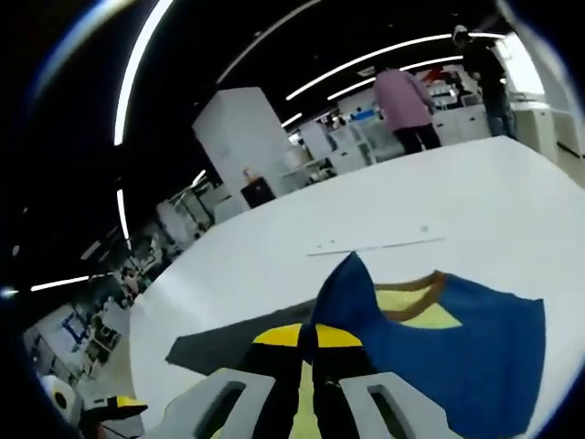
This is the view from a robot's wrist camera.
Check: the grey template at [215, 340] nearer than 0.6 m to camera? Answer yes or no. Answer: Yes
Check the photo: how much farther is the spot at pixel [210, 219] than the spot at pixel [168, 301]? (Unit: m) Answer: Subtracting the depth of the spot at pixel [168, 301] from that of the spot at pixel [210, 219] gives 4.84 m.
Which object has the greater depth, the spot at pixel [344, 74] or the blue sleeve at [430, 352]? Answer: Of the spot at pixel [344, 74] and the blue sleeve at [430, 352], the one sitting further away is the spot at pixel [344, 74].
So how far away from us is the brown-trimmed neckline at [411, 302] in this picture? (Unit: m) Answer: The depth at the brown-trimmed neckline at [411, 302] is 0.20 m.
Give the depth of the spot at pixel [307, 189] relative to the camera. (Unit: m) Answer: The distance between the lens and the spot at pixel [307, 189] is 1.01 m.
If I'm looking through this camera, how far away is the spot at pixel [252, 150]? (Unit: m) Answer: The spot at pixel [252, 150] appears at a camera distance of 2.61 m.
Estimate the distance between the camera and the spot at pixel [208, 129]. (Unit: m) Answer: The camera is separated from the spot at pixel [208, 129] by 2.60 m.
